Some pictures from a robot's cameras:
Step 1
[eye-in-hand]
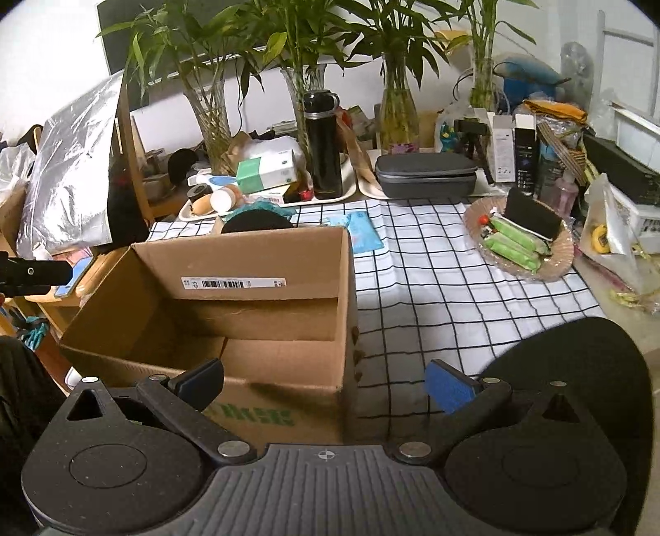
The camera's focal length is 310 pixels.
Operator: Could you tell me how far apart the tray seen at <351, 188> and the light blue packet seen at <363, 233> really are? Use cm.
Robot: ~18.6 centimetres.
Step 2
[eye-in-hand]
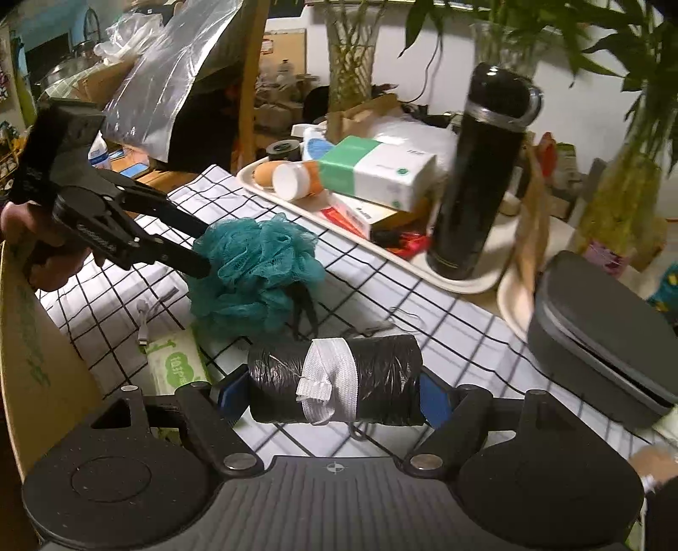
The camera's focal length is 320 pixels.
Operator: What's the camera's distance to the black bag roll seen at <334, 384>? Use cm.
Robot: ~11.6 centimetres.
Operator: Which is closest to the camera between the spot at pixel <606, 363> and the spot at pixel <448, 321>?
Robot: The spot at pixel <606, 363>.
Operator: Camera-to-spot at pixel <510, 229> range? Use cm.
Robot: ~41.8 centimetres.
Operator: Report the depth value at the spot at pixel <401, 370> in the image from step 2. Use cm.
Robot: ~12.4 centimetres.
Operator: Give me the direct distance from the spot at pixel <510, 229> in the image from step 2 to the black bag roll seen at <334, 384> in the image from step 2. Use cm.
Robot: ~42.0 centimetres.
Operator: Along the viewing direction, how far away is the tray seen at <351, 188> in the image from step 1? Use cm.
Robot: ~67.6 centimetres.
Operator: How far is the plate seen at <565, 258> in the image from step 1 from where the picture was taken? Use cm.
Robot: ~42.8 centimetres.
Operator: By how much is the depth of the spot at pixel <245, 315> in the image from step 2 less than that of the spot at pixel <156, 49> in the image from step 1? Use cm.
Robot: 22.4 centimetres.
